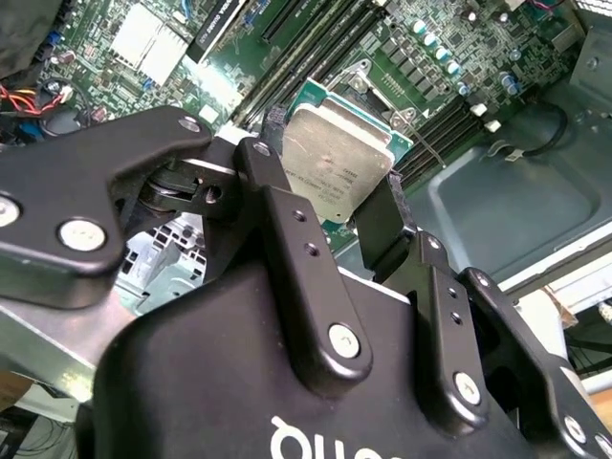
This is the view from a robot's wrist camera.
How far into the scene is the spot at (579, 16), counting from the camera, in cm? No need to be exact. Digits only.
24
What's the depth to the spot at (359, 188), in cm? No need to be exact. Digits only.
15
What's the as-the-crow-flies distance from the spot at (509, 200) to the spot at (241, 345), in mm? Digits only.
261
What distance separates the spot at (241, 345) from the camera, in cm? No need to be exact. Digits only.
6
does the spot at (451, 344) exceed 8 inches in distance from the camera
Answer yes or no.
No.
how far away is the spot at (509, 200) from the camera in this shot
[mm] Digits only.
269
